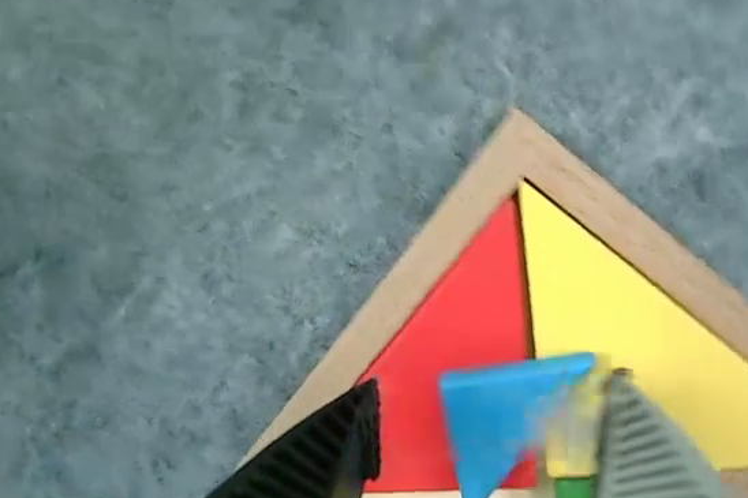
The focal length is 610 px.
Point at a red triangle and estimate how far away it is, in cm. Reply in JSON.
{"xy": [471, 322], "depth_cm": 13.9}
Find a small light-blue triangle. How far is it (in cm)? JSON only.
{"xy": [494, 404], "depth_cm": 13.7}
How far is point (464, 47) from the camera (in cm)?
13.4
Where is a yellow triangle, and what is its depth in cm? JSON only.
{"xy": [593, 302], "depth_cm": 13.3}
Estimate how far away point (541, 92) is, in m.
0.13
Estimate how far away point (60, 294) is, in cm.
16.3
